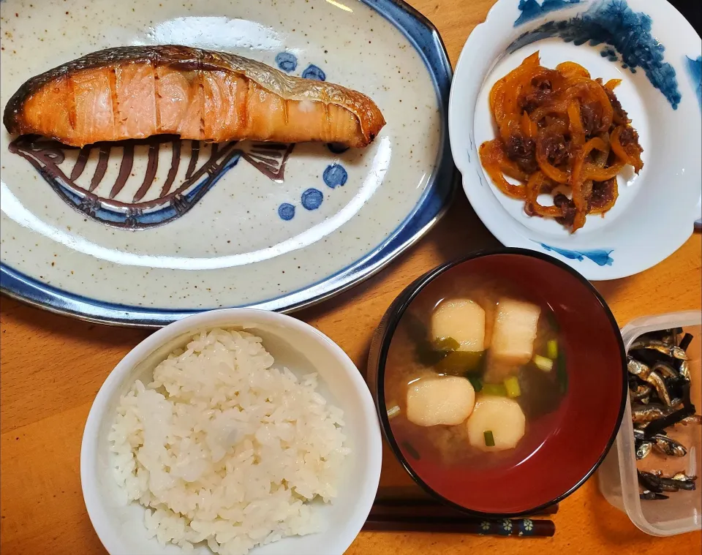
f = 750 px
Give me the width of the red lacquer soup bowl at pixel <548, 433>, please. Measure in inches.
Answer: I'd put it at 4.7 inches.
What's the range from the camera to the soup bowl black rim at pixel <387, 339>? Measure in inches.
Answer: The soup bowl black rim at pixel <387, 339> sits about 12.7 inches away.
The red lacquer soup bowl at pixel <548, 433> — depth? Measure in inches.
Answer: Roughly 14.0 inches from the viewpoint.
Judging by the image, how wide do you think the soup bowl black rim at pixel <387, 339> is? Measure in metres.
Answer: Around 0.112 metres, I'd say.
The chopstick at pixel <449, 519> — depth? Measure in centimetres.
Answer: Depth: 36.7 centimetres.
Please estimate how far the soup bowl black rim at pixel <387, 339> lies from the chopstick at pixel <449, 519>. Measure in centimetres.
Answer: About 10.7 centimetres, straight-line.
